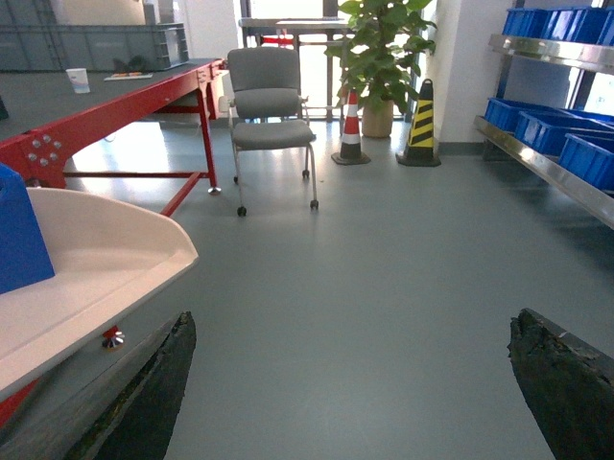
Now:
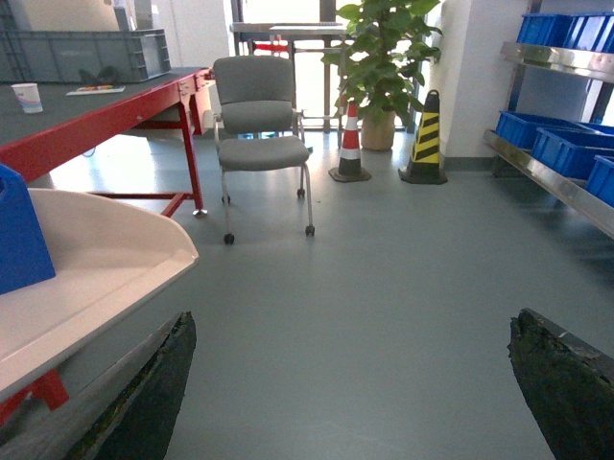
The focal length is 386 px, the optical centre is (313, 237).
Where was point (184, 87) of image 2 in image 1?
[202, 75]
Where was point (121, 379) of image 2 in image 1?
on the gripper
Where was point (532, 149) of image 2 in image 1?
[515, 132]
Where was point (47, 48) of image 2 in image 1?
[83, 40]
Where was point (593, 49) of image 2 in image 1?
[564, 39]
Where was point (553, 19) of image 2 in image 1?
[532, 13]
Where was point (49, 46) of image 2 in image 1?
[85, 38]
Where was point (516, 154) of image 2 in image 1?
[502, 137]
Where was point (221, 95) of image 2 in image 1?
[233, 83]
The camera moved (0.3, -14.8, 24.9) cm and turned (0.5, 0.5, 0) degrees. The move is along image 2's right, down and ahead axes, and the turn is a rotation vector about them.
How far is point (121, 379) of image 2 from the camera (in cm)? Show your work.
In image 1: it moves with the camera, so can't triangulate
Estimated depth ≈ 7.4 cm
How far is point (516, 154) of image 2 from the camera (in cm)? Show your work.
In image 1: (502, 137)
Lens distortion: small
Corrected for the turn = (502, 137) rotated by (-0.5, -0.5, 0) degrees = (497, 141)
Parallax in x = 497 - 516 = -19 px
Pixels from centre = 497 - 313 = 184 px
Depth = (focal length * move right - pixels from centre * move ahead) / parallax = (386 * 0.3 - 184 * 24.9) / (-19) = (115.8 - 4581.6) / (-19) = -4465.8 / (-19) = 235.0 cm
